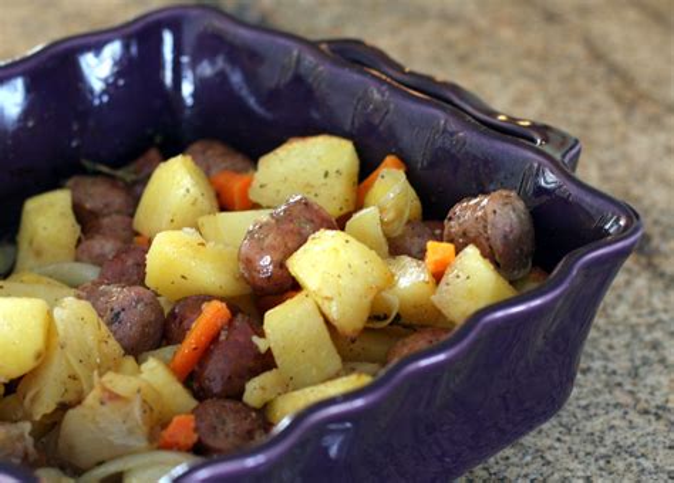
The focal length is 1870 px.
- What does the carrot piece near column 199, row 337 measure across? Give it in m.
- Approximately 0.008 m.
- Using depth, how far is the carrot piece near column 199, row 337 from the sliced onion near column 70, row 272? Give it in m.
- Approximately 0.106 m.
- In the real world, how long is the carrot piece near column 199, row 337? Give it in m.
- Approximately 0.030 m.
